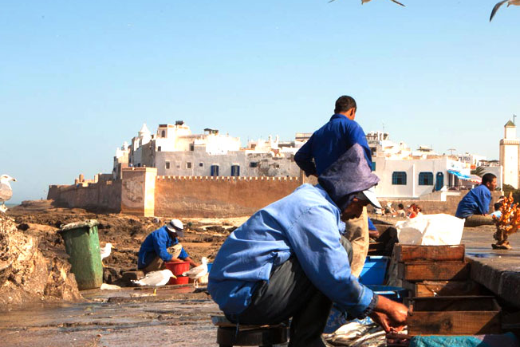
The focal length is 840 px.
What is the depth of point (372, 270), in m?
8.438
